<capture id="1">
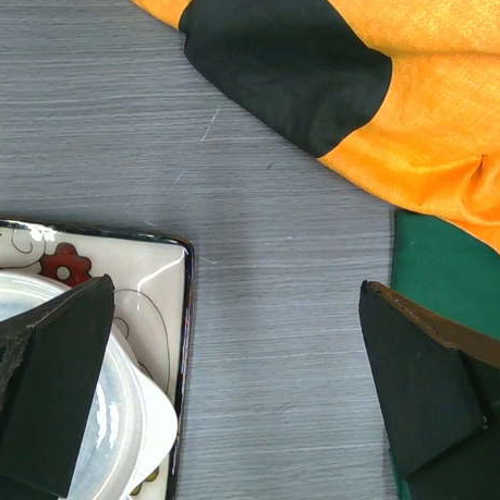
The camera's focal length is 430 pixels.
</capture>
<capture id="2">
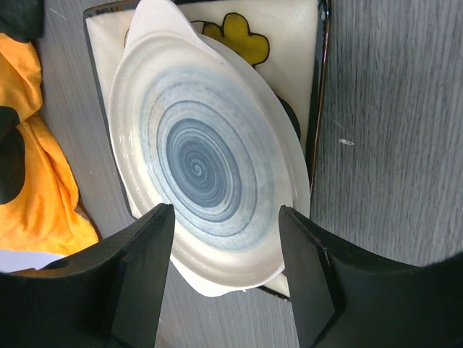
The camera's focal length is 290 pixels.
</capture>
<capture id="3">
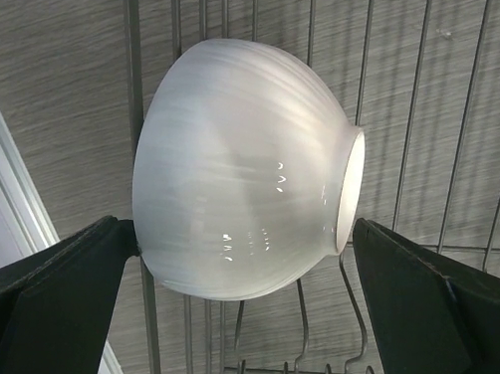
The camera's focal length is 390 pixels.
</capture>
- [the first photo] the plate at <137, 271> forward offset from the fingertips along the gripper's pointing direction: 80 mm
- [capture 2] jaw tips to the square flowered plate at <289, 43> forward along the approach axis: 66 mm
